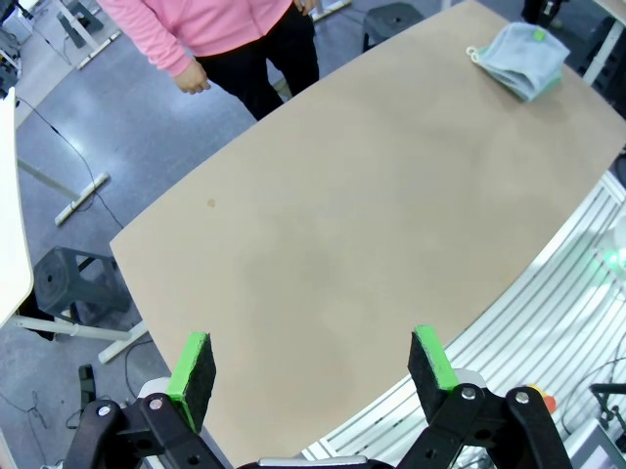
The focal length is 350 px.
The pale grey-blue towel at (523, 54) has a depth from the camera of 63 centimeters.
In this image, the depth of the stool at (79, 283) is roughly 136 centimeters.
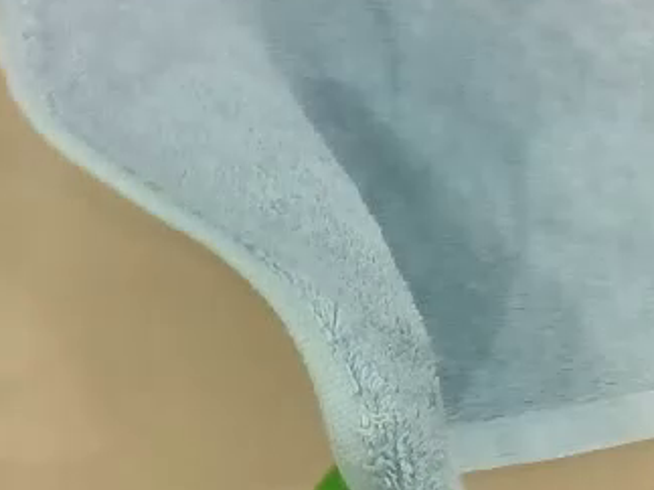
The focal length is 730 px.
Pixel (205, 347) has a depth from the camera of 27 centimeters.
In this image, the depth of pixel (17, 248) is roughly 27 centimeters.
